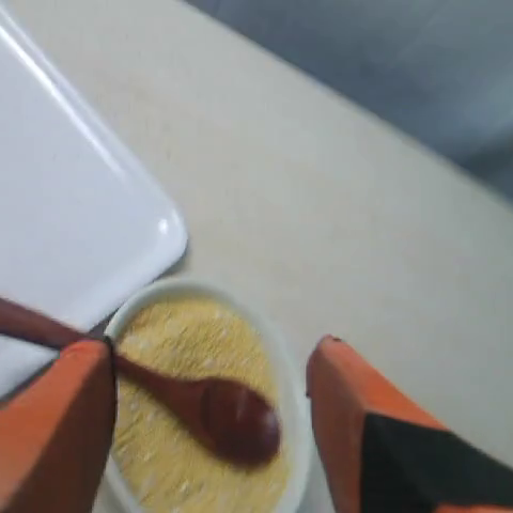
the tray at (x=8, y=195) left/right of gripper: left
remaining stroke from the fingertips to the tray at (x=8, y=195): 20 cm
